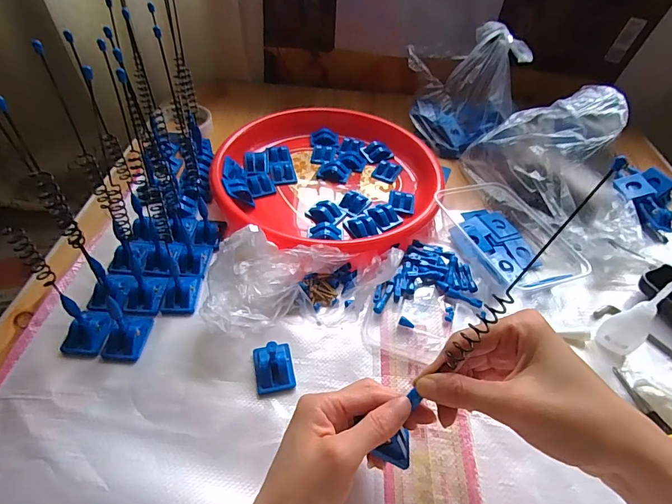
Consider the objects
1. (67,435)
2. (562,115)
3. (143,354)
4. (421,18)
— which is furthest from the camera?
(421,18)

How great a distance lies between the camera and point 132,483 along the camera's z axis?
0.295 meters

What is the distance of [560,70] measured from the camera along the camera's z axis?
2.429ft

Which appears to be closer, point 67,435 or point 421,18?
point 67,435

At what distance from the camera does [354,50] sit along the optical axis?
0.755 metres

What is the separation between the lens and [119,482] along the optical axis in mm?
294

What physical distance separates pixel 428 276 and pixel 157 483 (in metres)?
0.319

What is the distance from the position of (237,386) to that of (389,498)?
0.506ft

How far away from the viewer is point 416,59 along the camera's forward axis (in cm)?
65.2

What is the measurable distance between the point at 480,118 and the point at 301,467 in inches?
21.60

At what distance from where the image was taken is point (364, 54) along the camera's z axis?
75.8 centimetres

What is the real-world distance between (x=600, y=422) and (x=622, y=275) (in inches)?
13.17

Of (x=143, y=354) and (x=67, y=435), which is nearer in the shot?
(x=67, y=435)

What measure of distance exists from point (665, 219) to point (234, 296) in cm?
55.3

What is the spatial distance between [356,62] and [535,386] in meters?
0.705

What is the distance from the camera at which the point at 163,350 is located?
1.228ft

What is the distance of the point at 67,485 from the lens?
29.0cm

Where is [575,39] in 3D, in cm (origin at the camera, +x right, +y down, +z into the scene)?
(41.8, -37.1, 70.1)

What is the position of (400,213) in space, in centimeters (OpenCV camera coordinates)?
(8.4, -5.0, 52.5)

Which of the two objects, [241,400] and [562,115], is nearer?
[241,400]

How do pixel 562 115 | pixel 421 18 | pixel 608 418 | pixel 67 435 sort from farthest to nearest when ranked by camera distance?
pixel 421 18, pixel 562 115, pixel 67 435, pixel 608 418

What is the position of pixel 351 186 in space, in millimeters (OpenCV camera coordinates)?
(22, -93, 571)

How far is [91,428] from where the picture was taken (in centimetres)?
32.1
